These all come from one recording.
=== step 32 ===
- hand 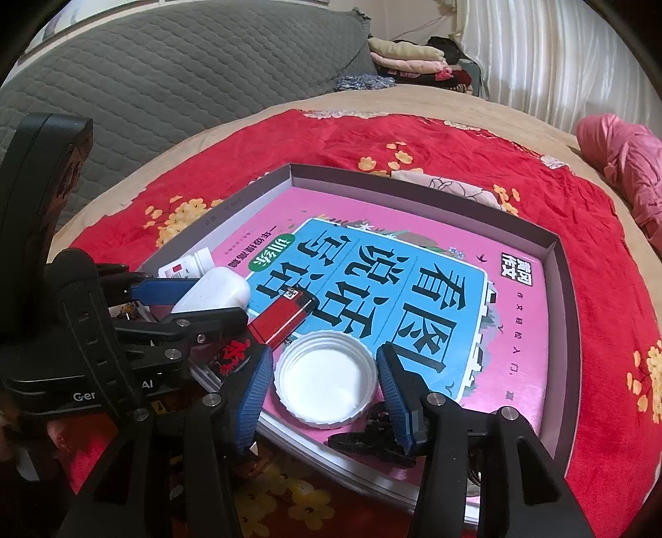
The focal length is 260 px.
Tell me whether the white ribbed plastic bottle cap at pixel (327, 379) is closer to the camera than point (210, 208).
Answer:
yep
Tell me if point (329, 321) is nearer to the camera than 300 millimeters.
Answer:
yep
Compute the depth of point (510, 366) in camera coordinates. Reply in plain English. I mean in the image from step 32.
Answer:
Depth: 120 millimeters.
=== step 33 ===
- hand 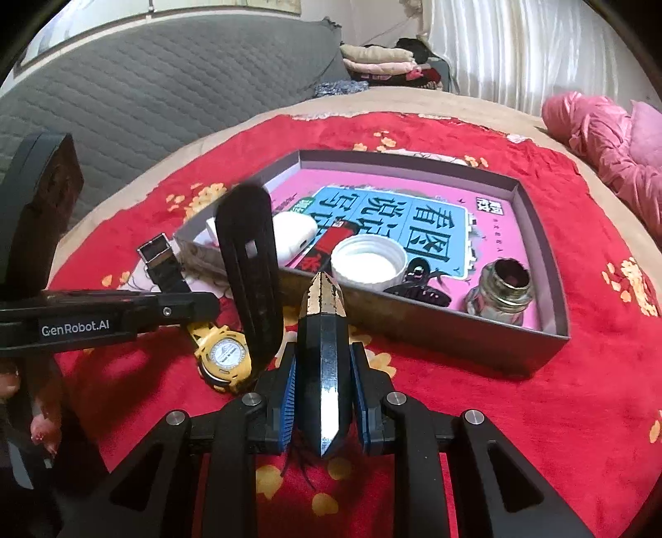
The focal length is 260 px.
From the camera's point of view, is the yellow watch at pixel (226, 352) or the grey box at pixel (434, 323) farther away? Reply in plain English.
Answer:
The yellow watch is the more distant one.
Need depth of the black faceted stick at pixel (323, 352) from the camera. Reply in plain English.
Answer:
It's about 101 millimeters away.
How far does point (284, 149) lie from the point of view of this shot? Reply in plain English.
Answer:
Around 414 millimeters.
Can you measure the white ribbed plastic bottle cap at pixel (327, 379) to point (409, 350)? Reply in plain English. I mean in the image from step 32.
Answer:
Estimated: 52 millimeters.
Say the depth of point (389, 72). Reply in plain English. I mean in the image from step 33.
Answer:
I'd estimate 1268 millimeters.
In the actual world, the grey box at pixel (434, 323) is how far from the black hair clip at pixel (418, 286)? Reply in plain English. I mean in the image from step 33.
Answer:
I get 30 millimeters.
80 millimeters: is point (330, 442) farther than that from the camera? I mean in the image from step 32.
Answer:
yep
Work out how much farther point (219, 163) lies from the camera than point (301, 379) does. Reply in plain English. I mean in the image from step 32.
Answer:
Around 255 millimeters, I think.
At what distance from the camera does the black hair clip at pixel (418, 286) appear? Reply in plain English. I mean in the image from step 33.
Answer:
That's 145 millimeters.
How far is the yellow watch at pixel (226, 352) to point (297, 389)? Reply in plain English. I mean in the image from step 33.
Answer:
Close to 72 millimeters.
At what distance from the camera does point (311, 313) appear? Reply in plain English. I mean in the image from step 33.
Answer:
Maybe 114 millimeters.
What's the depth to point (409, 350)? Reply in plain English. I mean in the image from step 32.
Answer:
139 millimeters, roughly.
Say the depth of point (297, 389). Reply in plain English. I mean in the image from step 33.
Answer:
98 millimeters or so.
